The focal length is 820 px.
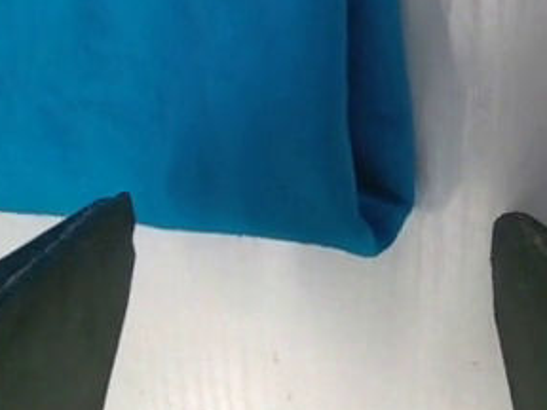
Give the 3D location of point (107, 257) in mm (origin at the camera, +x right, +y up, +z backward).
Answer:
(-26, -8, -135)

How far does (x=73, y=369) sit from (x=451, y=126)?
0.078m

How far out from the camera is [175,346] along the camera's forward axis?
0.225 m

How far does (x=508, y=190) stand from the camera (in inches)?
5.83

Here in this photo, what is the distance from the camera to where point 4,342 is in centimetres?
9.4

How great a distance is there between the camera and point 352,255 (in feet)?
0.578

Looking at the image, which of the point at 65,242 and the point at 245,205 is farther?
the point at 245,205

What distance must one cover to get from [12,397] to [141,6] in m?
0.099

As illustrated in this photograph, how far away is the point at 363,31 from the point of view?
149mm

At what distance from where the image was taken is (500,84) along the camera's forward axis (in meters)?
0.142

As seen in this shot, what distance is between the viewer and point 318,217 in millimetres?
163

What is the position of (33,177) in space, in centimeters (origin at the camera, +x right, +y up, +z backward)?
(-6.1, 0.7, -21.5)

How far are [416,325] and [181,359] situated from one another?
0.078 m

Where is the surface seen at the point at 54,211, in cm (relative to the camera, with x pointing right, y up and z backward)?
(-5.6, -0.1, -21.7)

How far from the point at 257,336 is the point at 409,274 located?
50 millimetres

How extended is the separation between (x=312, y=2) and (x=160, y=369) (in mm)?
124

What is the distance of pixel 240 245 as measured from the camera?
197 mm

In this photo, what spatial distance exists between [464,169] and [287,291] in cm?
5.8

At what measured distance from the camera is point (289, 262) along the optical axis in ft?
0.619
